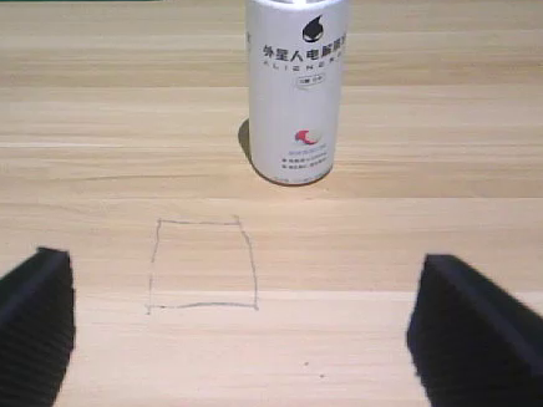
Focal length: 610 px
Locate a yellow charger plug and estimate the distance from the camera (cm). no yellow charger plug visible
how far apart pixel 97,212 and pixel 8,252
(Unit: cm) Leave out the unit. 6.5
